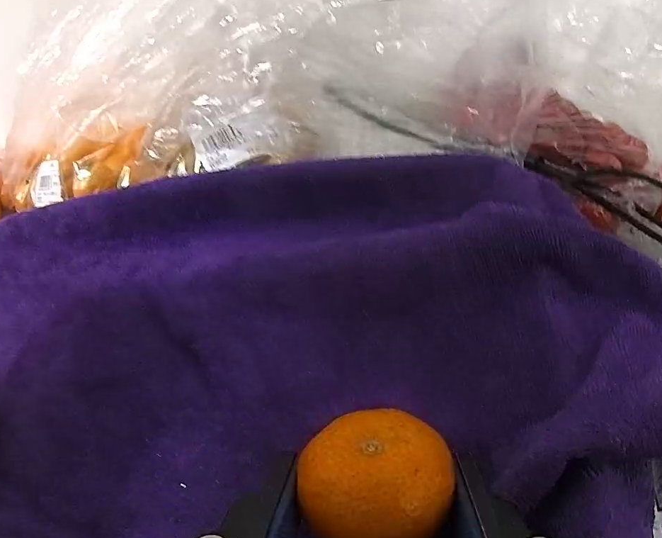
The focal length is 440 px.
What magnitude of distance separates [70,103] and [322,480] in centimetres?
31.6

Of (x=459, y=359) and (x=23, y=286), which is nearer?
(x=459, y=359)

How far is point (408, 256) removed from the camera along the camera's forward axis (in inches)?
6.07

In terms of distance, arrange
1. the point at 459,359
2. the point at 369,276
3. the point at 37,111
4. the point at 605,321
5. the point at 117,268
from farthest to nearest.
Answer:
the point at 37,111 > the point at 117,268 > the point at 369,276 > the point at 459,359 > the point at 605,321

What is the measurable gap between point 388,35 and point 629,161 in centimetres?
14.7

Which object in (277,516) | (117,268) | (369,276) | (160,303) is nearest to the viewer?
(277,516)

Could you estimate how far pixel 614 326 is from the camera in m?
0.106

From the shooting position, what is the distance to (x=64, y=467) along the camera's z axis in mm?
136

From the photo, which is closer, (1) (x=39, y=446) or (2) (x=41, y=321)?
(1) (x=39, y=446)

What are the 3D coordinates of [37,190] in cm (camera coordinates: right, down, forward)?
(-23.4, -7.4, 28.9)

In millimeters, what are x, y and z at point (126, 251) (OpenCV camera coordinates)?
(-112, -13, 222)

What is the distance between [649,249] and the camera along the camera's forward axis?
172 millimetres

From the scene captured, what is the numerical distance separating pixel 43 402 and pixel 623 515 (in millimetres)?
221

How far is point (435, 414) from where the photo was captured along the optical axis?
12.4cm

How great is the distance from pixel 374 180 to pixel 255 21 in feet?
0.379

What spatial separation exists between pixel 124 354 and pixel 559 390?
168 mm

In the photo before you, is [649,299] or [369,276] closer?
[649,299]

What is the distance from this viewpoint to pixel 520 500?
0.089 metres

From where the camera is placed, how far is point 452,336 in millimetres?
137

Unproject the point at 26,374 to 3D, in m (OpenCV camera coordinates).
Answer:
(-0.154, 0.043, 0.175)

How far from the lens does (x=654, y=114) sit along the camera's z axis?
0.713 feet

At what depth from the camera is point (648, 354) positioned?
0.092 metres

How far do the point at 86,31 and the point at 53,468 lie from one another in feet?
0.922
